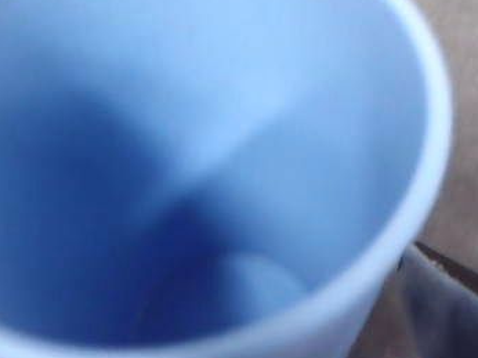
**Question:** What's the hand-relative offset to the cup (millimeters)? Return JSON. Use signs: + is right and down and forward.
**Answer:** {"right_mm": -6, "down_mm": -13, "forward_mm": 20}

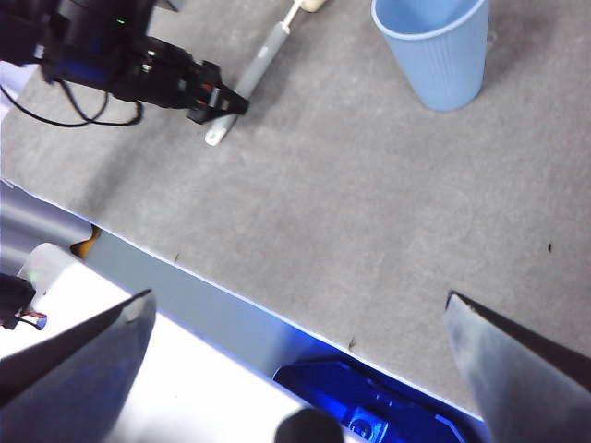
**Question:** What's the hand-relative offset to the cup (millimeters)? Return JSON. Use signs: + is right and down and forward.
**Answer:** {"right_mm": 89, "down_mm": -85, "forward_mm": 189}

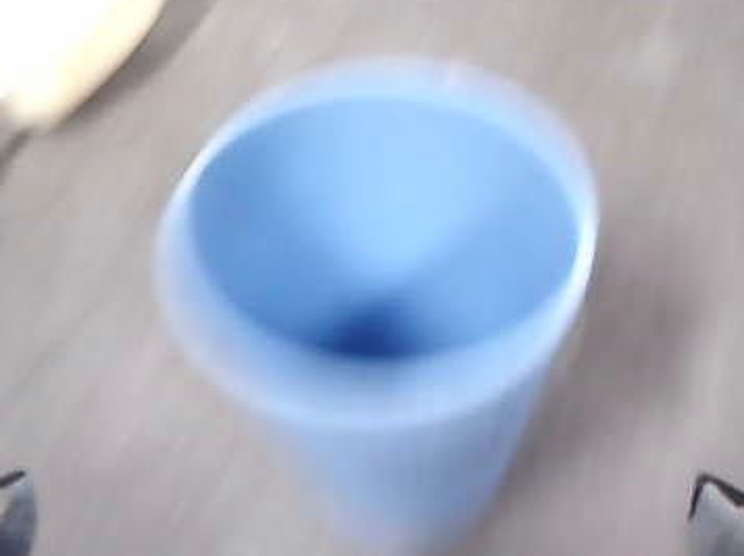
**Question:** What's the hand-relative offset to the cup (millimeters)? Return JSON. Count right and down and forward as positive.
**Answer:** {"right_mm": 3, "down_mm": -8, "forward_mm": 98}

